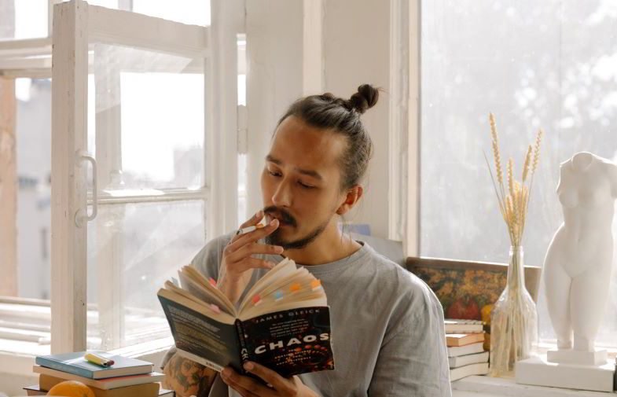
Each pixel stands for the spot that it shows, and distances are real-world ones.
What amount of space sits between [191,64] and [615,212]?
1.43 meters

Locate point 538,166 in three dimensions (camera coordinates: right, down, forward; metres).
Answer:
(0.76, -0.11, 2.85)

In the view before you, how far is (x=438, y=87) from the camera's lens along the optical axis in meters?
3.01

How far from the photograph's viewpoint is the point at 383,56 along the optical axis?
2.94 meters

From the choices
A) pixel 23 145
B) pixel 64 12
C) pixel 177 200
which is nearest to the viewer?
pixel 64 12

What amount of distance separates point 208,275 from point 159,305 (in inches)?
30.9

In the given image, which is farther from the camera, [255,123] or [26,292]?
[26,292]

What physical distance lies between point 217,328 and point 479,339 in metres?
1.35

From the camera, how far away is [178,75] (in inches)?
110

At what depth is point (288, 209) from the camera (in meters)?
1.85

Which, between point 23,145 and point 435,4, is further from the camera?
point 23,145

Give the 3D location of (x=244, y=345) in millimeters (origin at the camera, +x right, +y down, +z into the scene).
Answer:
(-110, 254, 1495)

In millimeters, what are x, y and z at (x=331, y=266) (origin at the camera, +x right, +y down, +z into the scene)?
(52, 153, 1958)

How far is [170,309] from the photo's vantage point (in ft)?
5.20

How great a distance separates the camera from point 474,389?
2.51 m

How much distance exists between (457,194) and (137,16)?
1.22 meters

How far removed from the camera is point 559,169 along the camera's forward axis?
282 cm

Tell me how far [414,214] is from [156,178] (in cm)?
90

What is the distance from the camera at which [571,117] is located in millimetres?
2785

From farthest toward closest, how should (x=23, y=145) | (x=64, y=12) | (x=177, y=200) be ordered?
1. (x=23, y=145)
2. (x=177, y=200)
3. (x=64, y=12)

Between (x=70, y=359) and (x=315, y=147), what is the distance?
2.23 feet

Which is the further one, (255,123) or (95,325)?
(255,123)

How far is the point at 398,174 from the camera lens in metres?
2.99
